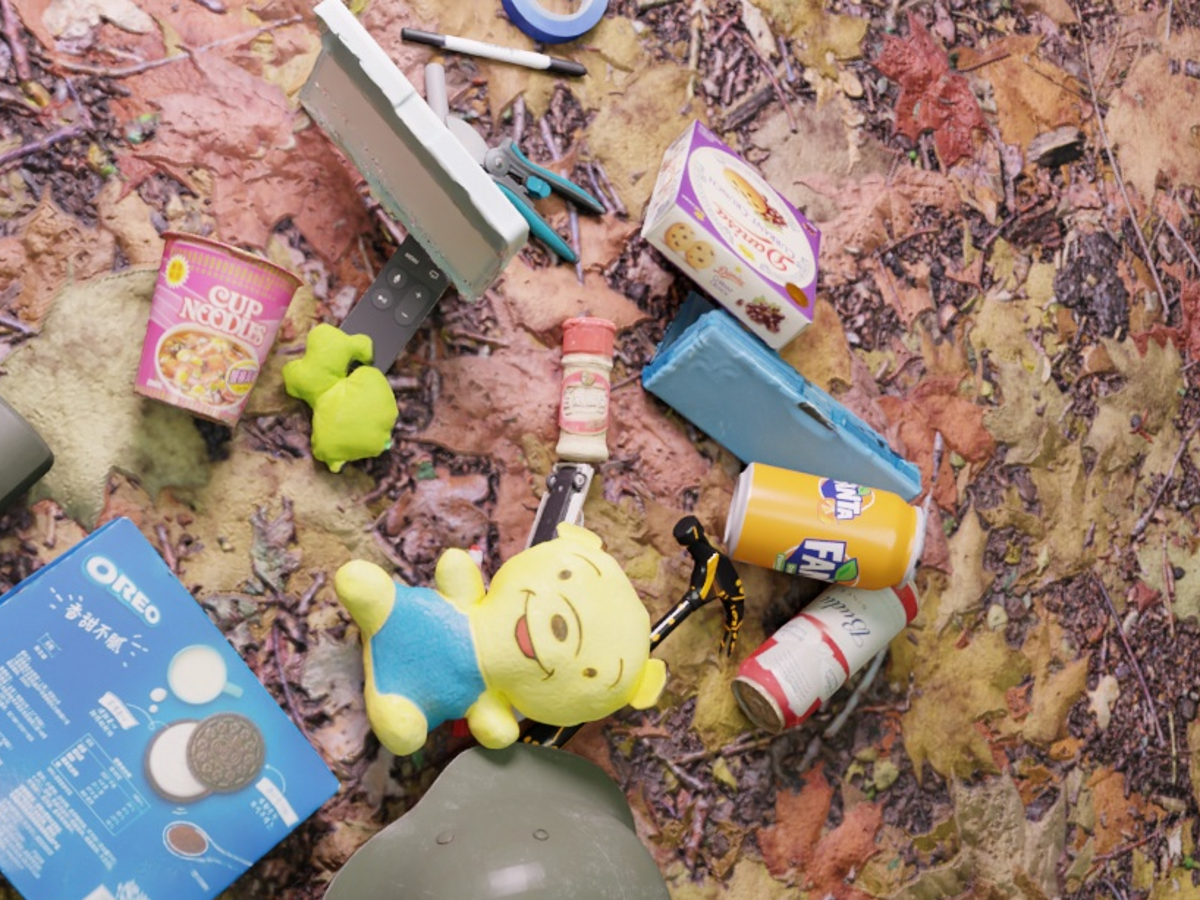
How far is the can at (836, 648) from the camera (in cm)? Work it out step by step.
Edge pixels: (756, 726), (913, 581)
True span across the line of sight ~ 17.4 cm
Span in pixels = sqrt((913 - 756)**2 + (726 - 581)**2) = 214 px
Focal length ~ 1350 px
Distance = focal length * true span / span in pixels = 1350 * 17.4 / 214 = 109.8 cm
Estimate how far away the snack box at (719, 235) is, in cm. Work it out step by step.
Edge pixels: (658, 171), (815, 309)
True span across the line of sight ~ 16.4 cm
Span in pixels = sqrt((815 - 658)**2 + (309 - 171)**2) = 209 px
Distance = focal length * true span / span in pixels = 1350 * 16.4 / 209 = 105.9 cm
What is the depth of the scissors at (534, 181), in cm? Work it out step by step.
Edge pixels: (447, 117), (578, 262)
True span across the line of sight ~ 14.9 cm
Span in pixels = sqrt((578 - 447)**2 + (262 - 117)**2) = 195 px
Distance = focal length * true span / span in pixels = 1350 * 14.9 / 195 = 103.2 cm
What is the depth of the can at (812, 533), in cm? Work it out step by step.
Edge pixels: (729, 508), (923, 550)
True span across the line of sight ~ 15.7 cm
Span in pixels = sqrt((923 - 729)**2 + (550 - 508)**2) = 198 px
Distance = focal length * true span / span in pixels = 1350 * 15.7 / 198 = 107.0 cm
